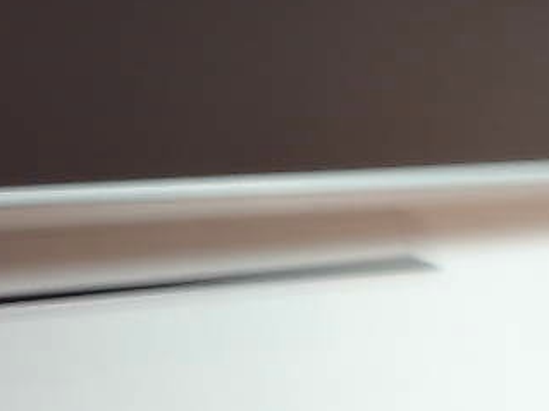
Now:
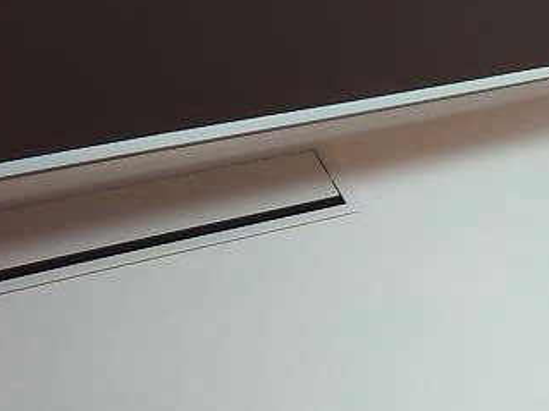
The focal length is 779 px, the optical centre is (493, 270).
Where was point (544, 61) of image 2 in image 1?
out of view
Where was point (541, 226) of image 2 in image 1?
out of view
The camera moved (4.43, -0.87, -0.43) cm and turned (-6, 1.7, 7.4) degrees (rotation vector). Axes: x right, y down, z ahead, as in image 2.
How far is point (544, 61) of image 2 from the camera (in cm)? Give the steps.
Match in image 1: out of view, so can't triangulate
Estimated depth ≈ 84.1 cm
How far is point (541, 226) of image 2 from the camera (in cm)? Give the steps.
Match in image 1: out of view, so can't triangulate
Estimated depth ≈ 68.2 cm
